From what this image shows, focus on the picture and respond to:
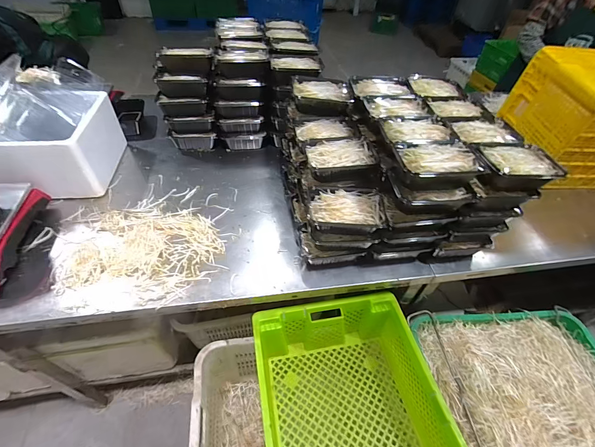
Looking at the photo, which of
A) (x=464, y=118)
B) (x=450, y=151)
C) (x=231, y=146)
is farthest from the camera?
(x=231, y=146)

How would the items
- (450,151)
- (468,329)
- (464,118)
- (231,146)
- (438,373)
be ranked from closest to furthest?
(450,151)
(464,118)
(438,373)
(468,329)
(231,146)

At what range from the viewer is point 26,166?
85.6cm

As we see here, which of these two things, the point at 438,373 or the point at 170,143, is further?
the point at 170,143

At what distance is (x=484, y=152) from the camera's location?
69.8cm

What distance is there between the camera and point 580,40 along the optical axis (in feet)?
4.73

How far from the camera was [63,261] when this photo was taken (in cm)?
77.0

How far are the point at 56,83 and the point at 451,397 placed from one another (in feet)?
5.15

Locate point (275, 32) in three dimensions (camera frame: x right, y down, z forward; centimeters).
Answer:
(-8.5, -74.5, 117.3)

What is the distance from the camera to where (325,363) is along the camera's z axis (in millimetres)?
906

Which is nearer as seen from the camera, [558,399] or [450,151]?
[450,151]

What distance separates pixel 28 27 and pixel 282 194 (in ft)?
5.39

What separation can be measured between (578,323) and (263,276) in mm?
1105

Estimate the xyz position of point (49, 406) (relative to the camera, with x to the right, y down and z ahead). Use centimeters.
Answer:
(-103.1, 75.8, 124.4)

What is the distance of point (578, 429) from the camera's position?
822 millimetres

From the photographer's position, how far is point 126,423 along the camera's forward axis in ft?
4.01

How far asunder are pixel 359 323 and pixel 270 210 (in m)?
0.45

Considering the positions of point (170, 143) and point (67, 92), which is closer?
point (67, 92)

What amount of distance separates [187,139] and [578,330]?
1.54m

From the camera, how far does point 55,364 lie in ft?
3.16

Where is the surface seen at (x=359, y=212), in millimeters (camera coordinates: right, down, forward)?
(145, -25, 703)

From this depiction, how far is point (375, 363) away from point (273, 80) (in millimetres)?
966

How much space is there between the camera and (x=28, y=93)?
0.89 meters
